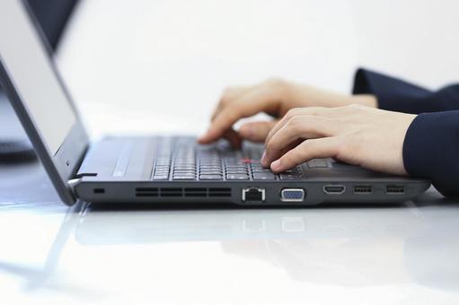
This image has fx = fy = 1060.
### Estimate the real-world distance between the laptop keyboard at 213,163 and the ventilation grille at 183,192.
5.5 centimeters.

